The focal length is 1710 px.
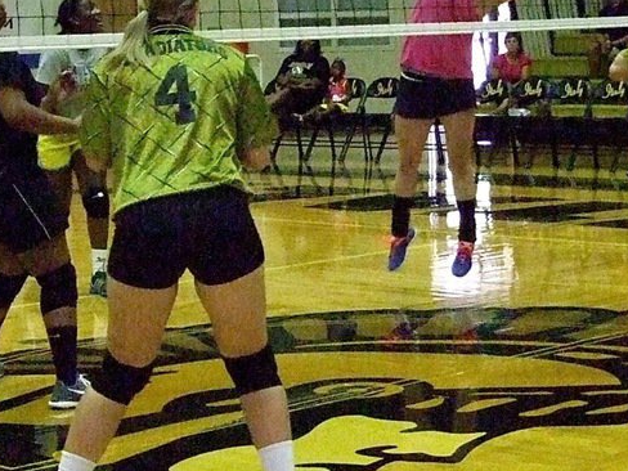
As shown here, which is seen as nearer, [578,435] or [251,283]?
[251,283]

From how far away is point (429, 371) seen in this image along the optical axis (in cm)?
730

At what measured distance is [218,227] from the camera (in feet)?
15.7

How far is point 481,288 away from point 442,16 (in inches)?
70.4

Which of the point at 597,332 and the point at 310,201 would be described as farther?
the point at 310,201

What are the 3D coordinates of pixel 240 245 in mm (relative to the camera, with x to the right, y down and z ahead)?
(-209, 27, 4831)

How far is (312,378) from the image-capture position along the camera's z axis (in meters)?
7.23

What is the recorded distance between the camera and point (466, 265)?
9.21 metres

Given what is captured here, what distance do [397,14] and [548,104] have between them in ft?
18.6

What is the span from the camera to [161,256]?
4.78 meters

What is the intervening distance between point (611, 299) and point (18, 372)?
328cm

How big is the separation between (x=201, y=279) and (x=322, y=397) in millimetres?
2090

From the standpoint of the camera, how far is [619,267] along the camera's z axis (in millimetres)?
10319

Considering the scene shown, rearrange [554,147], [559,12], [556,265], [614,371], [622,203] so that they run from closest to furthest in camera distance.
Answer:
[614,371] < [556,265] < [622,203] < [554,147] < [559,12]

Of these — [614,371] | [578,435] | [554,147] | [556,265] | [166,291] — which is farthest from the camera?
[554,147]

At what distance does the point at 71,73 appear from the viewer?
21.7 ft

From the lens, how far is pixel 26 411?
22.2ft

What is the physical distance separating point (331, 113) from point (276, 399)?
43.4ft

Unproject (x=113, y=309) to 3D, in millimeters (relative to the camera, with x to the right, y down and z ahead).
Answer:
(-575, 212, 4917)

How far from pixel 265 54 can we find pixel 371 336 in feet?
46.4

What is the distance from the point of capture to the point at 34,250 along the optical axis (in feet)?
21.8

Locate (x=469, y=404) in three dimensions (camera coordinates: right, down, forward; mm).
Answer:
(600, 653, 6654)

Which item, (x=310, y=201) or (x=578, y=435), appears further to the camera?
(x=310, y=201)
